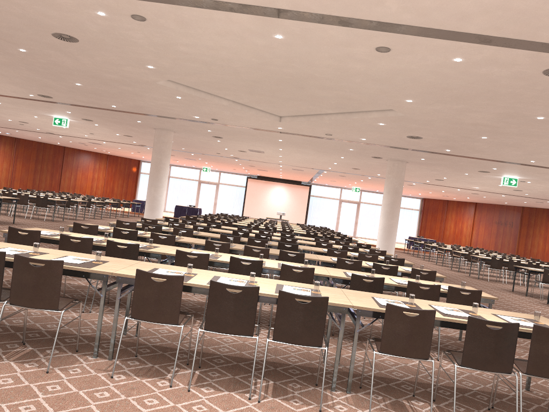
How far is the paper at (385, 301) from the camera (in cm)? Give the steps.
Edge pixels: (375, 301), (408, 306)
Physical size ≈ 33.5 cm
Size in the image = √((408 − 375)² + (306 − 301)²) = 33 px
Focal length ≈ 480 px
Depth = focal length × physical size / size in the image = 480 × 33.5 / 33 = 487.3 cm
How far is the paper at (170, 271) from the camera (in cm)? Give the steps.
Edge pixels: (154, 270), (184, 273)
Physical size ≈ 30.7 cm
Size in the image = √((184 − 154)² + (273 − 270)²) = 30 px
Depth = focal length × physical size / size in the image = 480 × 30.7 / 30 = 491.2 cm
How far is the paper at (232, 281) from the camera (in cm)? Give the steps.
Edge pixels: (218, 279), (246, 283)
Physical size ≈ 28.9 cm
Size in the image = √((246 − 218)² + (283 − 279)²) = 28 px
Depth = focal length × physical size / size in the image = 480 × 28.9 / 28 = 495.4 cm
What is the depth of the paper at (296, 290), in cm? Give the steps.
Edge pixels: (282, 288), (311, 292)
Physical size ≈ 29.3 cm
Size in the image = √((311 − 282)² + (292 − 288)²) = 29 px
Depth = focal length × physical size / size in the image = 480 × 29.3 / 29 = 485.0 cm
